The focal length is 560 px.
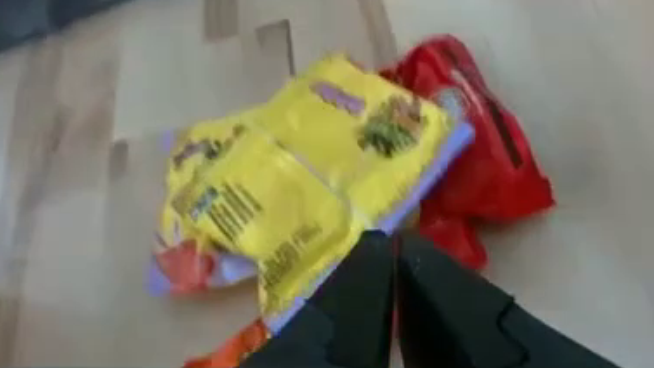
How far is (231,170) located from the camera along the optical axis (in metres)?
0.199

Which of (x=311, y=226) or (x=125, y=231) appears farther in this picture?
(x=125, y=231)

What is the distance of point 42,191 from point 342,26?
0.150 meters

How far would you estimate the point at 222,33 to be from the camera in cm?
26.5

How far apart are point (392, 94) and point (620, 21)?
98mm

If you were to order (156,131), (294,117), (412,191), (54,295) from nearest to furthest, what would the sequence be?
(412,191)
(294,117)
(54,295)
(156,131)

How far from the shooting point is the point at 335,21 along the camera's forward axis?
0.248m

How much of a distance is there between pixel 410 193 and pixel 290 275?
4.3 cm

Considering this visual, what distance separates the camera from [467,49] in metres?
0.221

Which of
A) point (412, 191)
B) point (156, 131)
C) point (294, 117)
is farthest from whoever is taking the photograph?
point (156, 131)

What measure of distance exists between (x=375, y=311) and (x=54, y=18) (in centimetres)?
28.8

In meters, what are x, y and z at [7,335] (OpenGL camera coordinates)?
(-0.120, -0.057, -0.216)

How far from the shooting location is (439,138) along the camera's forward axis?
16.9cm

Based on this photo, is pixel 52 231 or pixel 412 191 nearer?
pixel 412 191

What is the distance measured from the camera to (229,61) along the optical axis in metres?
0.254

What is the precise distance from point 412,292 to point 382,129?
9.9 cm

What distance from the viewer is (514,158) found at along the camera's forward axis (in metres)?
0.171

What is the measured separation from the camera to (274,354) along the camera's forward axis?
2.45 inches

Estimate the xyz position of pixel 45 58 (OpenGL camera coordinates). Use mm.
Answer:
(-147, 66, -294)

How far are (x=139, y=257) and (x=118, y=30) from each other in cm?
13.3

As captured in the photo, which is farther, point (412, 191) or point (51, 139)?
point (51, 139)

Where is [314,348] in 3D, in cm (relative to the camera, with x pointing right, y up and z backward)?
(-0.1, -1.8, -6.4)

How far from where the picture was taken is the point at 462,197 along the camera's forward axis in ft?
0.574
